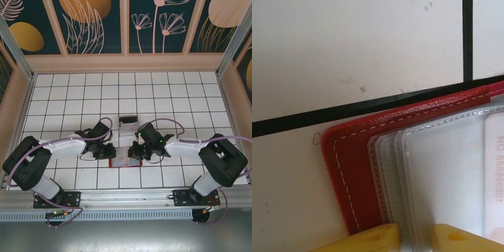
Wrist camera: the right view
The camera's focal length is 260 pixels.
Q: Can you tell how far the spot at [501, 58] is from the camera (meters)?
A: Estimated at 0.089 meters.
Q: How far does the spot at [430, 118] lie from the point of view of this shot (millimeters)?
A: 83 millimeters.
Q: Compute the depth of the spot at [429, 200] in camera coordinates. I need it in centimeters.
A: Maybe 8.4 centimeters.
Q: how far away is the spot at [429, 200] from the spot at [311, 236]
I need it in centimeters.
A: Around 3.9 centimeters, point to point.
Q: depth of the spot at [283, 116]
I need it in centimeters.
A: 7.2 centimeters, roughly.
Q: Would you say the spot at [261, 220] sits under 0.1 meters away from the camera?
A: yes
